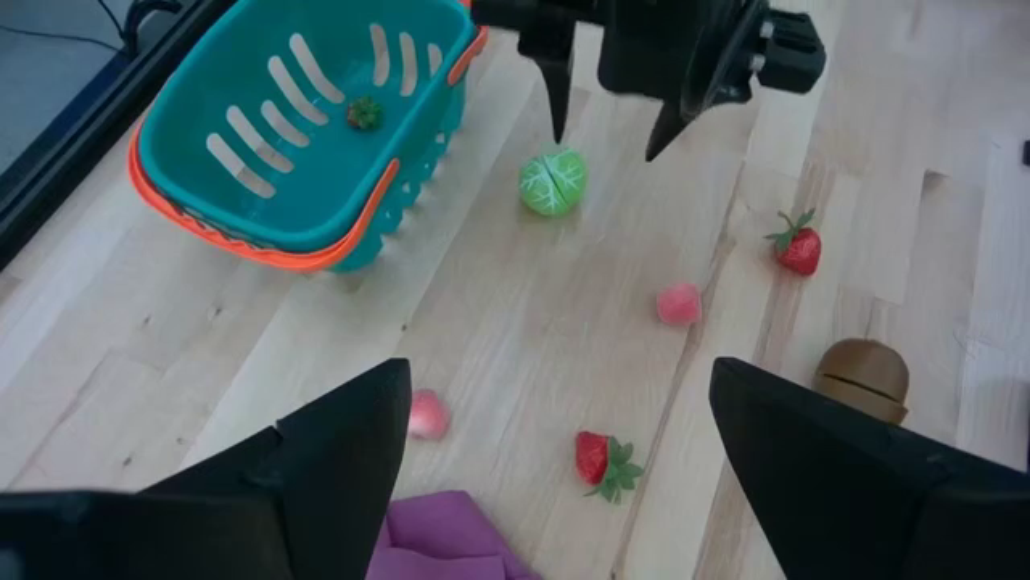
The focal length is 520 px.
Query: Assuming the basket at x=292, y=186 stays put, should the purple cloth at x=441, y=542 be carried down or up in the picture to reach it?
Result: Up.
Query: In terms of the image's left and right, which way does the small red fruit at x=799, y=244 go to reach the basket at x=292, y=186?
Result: Left.
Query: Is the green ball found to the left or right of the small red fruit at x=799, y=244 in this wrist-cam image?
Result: Left.
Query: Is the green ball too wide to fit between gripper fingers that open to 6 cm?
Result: No.
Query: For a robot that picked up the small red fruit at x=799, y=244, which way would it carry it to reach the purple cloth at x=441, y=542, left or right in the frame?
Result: Left.
